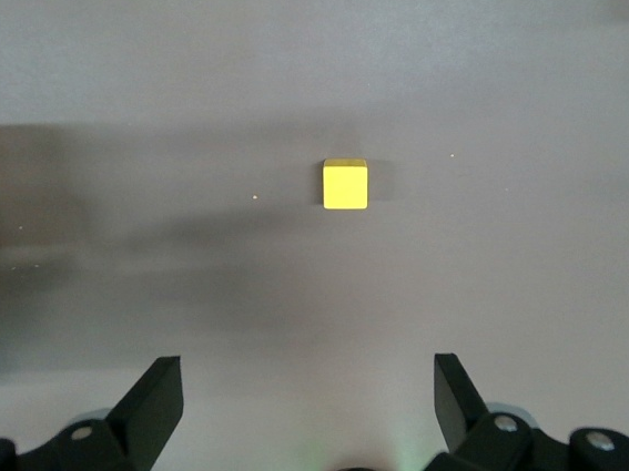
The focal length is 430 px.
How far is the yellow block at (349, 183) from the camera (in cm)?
49.0
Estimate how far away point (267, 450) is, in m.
0.66
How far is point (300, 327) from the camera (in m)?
0.60
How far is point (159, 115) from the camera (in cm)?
51.4
